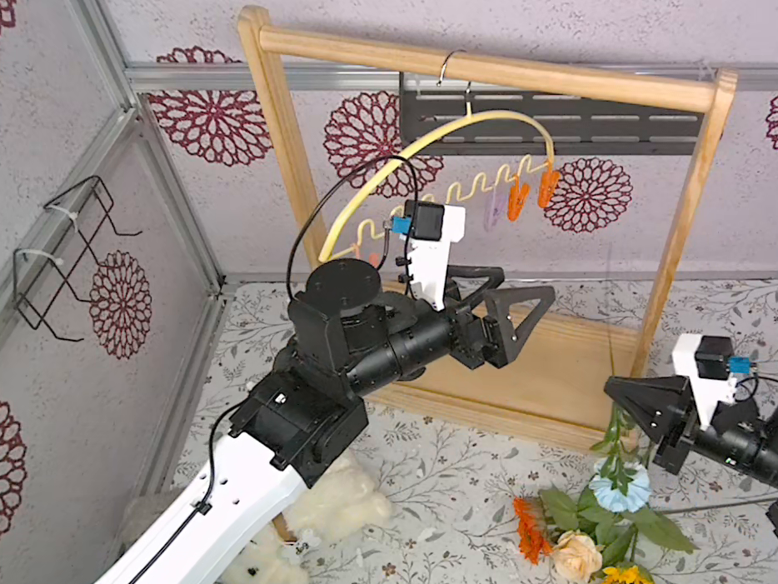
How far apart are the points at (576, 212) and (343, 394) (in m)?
0.795
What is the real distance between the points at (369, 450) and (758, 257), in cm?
86.0
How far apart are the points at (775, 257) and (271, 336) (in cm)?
99.8
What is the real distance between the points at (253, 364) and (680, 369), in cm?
80.5
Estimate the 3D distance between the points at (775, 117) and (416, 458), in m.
0.814
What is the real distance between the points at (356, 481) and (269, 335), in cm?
43.5
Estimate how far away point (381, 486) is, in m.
0.957
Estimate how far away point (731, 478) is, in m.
0.966
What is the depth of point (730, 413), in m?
0.600
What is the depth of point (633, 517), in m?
0.884
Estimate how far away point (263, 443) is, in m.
0.465
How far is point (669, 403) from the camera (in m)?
0.603
